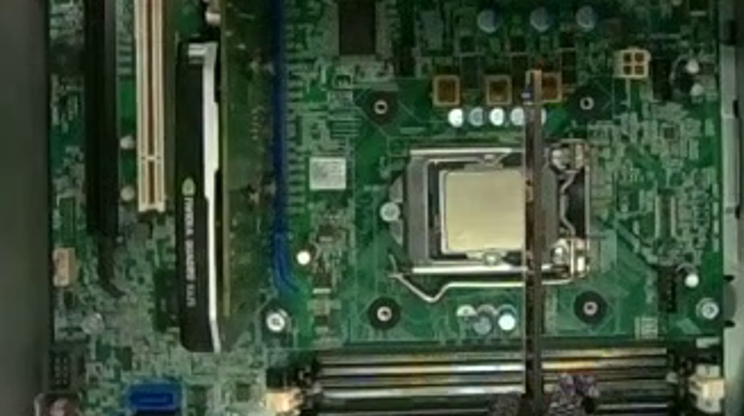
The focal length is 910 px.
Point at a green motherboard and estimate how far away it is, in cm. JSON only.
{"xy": [372, 64], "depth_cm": 33.0}
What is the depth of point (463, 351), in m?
0.329
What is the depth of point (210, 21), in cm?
26.9
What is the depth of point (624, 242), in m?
0.332
